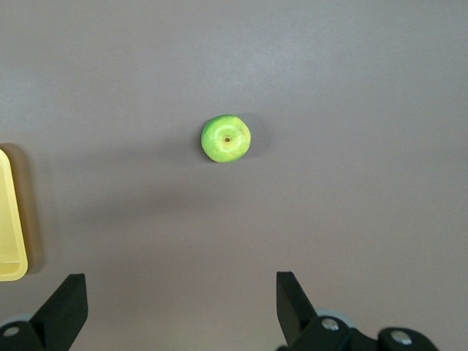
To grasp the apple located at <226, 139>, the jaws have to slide right.
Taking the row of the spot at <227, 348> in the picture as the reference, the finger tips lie above it.
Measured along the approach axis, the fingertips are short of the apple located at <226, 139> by 0.36 m.
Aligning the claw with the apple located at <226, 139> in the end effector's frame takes 0.05 m right and 0.05 m up.
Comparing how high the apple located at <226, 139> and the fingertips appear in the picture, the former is higher.
